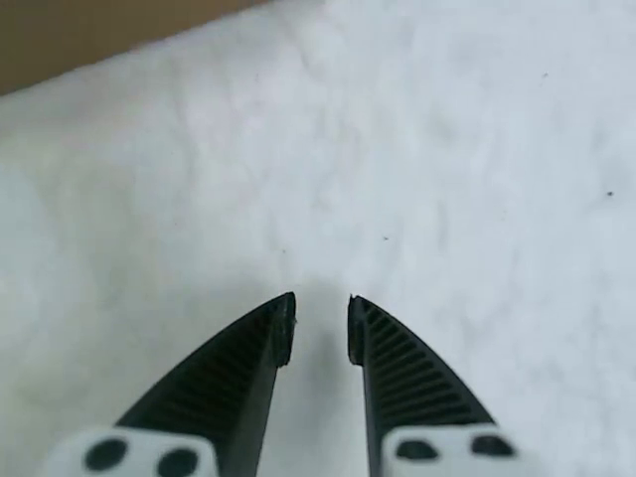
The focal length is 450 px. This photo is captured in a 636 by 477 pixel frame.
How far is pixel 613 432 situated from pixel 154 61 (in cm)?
18.5

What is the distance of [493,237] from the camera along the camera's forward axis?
13.6cm

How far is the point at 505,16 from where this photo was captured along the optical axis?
147 mm

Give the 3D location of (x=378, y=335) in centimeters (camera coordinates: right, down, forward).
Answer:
(1.3, 2.4, 11.2)

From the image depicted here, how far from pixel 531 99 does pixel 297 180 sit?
78mm

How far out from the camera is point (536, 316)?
13.2cm

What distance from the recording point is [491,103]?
0.143 metres

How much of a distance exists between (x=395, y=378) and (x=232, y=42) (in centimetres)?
12.3

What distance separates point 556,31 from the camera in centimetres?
14.5

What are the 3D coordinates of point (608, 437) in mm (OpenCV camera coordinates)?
(79, 56, 125)

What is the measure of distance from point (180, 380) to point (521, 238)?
103mm

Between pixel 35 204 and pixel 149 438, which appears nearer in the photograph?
pixel 149 438

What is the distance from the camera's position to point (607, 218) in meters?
0.134

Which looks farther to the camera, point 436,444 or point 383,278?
point 383,278

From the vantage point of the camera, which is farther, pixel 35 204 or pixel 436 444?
pixel 35 204

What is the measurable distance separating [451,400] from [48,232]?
138 mm

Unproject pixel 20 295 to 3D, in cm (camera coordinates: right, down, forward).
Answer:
(-10.2, 1.9, 14.9)

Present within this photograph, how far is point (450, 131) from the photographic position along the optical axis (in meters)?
0.143

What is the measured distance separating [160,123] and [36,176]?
4.7cm

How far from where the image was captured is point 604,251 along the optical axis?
0.133 m

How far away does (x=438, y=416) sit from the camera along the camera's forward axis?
0.279ft
